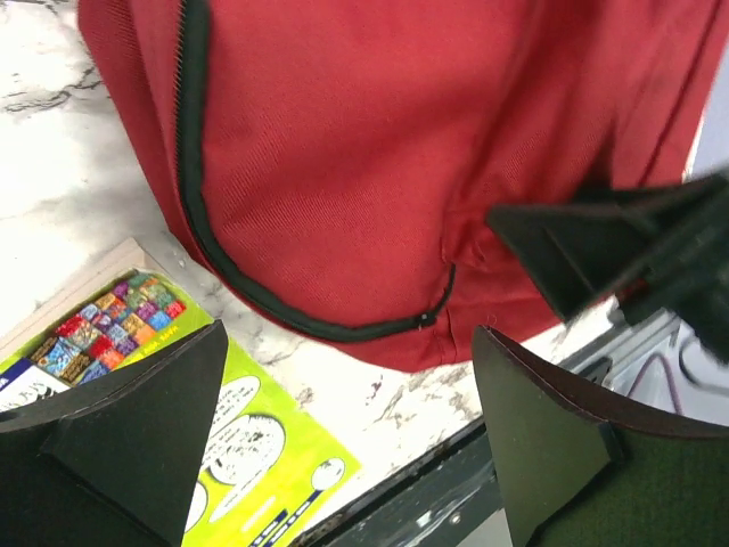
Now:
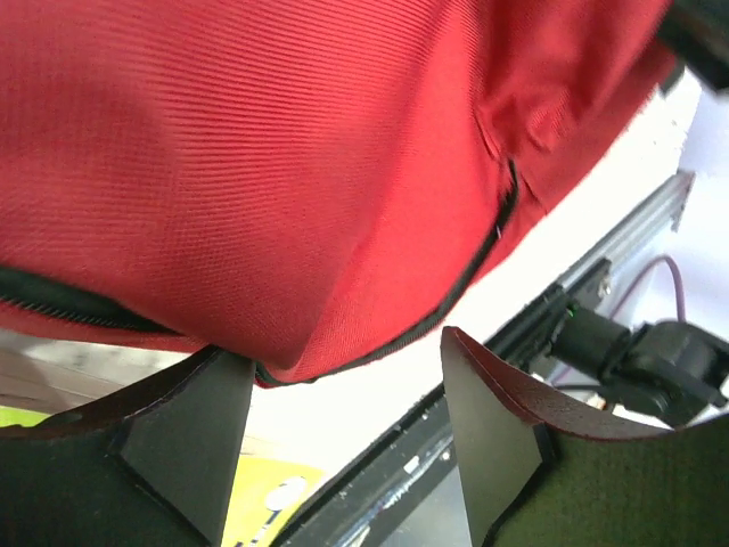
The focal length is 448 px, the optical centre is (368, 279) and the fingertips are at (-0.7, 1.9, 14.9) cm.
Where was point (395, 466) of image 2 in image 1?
[409, 515]
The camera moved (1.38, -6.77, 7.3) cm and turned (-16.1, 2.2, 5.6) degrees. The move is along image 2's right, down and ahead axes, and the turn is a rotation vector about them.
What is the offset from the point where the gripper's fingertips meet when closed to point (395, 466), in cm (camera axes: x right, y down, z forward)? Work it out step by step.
Match in image 1: (409, 515)
Lens distortion: small
Without the rotation = (409, 515) rotated by (16.1, -2.2, -5.6) degrees = (403, 368)
Disparity in y = 368 - 466 = -98 px
Pixels from centre = 368 - 279 = 89 px
Depth = (focal length * move down - pixels from centre * move ahead) / disparity = (448 * (-6.77) - 89 * 7.3) / (-98) = (-3032.96 - 649.7) / (-98) = -3682.66 / (-98) = 37.6 cm
Right of the camera = (x - centre x) * depth / focal length = (395 - 368) * 37.6 / 448 = 2.3 cm
Down from the camera = (y - centre y) * depth / focal length = (466 - 279) * 37.6 / 448 = 15.7 cm
Offset = (right, down, depth) - fingertips = (2.3, 15.7, 37.6) - (-0.7, 1.9, 14.9) = (3.0, 13.8, 22.7) cm
Between the fingers? no
